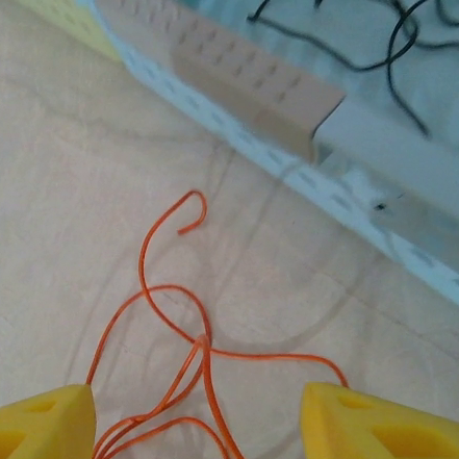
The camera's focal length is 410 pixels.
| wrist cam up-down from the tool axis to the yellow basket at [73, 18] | up: 0.088 metres |
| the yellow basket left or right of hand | left |
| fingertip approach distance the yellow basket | 0.168 metres |
